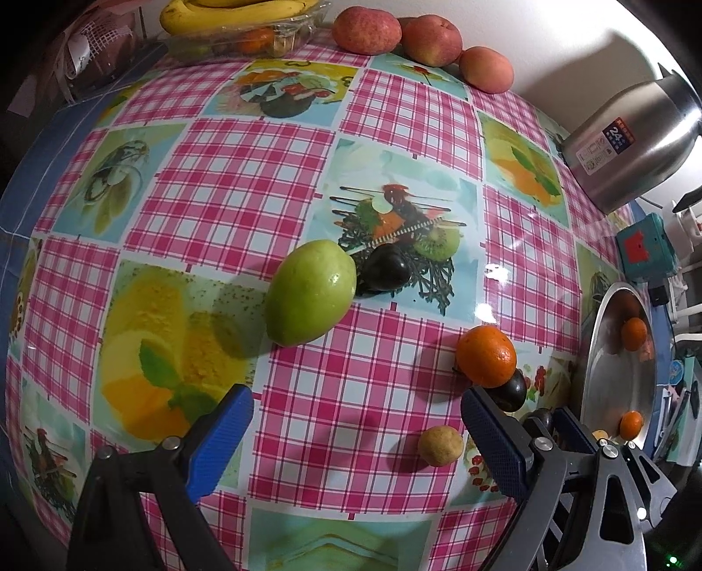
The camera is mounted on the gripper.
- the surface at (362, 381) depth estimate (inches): 6
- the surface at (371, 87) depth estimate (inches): 7
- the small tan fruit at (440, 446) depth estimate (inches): 5
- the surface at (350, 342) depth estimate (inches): 6
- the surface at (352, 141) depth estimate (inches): 7
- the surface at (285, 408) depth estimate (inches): 5
